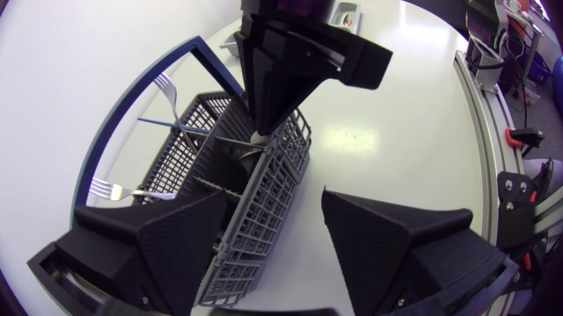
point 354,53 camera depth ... 65 mm
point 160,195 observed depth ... 208 mm
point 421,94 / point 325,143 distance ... 202 mm
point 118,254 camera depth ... 33 mm
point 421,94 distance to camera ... 270 mm
